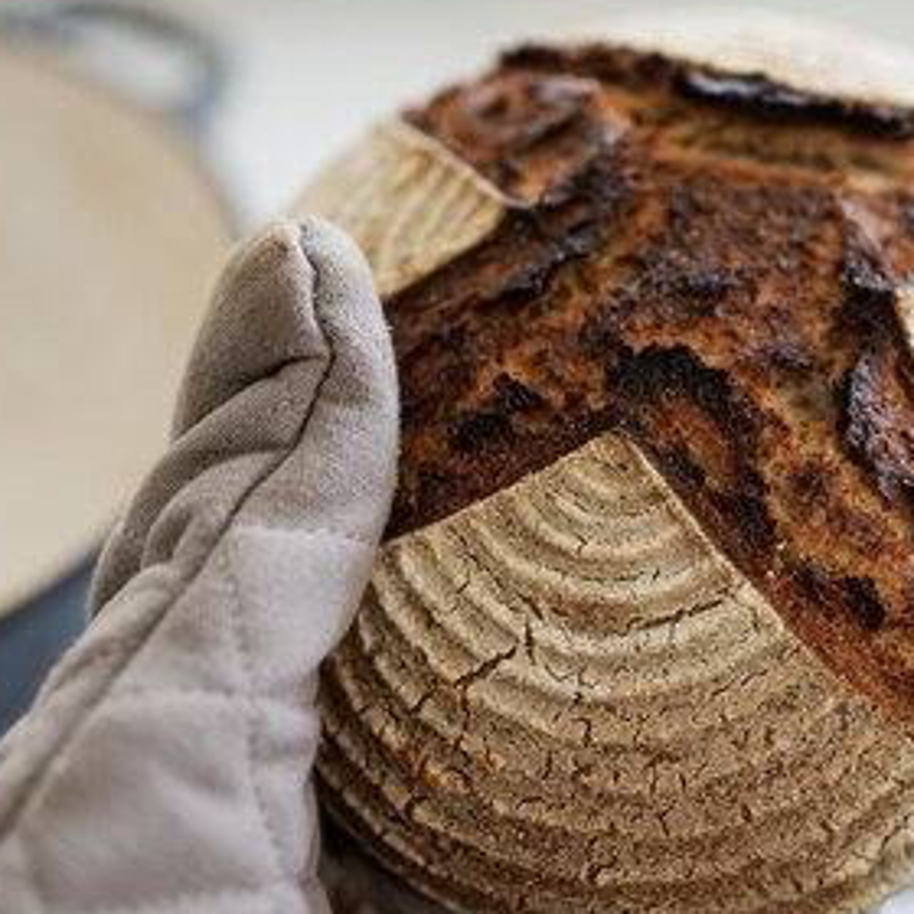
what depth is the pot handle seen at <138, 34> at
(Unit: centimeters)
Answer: 102 centimetres
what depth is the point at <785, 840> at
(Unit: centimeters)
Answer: 63 centimetres
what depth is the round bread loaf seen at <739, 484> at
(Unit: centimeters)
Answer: 63 centimetres
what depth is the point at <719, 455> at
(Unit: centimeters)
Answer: 63 centimetres
